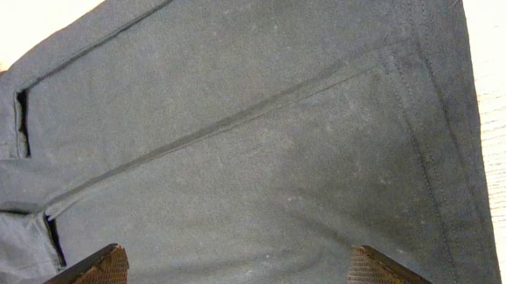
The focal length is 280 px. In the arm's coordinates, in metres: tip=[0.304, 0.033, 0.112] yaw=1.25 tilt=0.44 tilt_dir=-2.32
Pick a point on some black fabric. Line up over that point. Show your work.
Black fabric: at (251, 129)
Going straight down, the gripper lands at: (306, 166)
Error right in the image ≈ -0.042 m
Error up in the image ≈ 0.023 m
Image right, in the arm's axes = (cos(yaw), sin(yaw)) = (cos(1.25), sin(1.25)) = (0.315, 0.949)
Image up, in the arm's axes = (-sin(yaw), cos(yaw)) = (-0.949, 0.315)
Move = error right × image right + error up × image up = -0.042 × (0.315, 0.949) + 0.023 × (-0.949, 0.315) = (-0.035, -0.033) m
Goal = tip + move = (0.304, 0.033) + (-0.035, -0.033) = (0.269, 0.000) m
Distance to move = √((-0.035)² + (-0.033)²) = 0.048 m
Lined up already (within 0.02 m)? 0.048 ≥ 0.02, so no
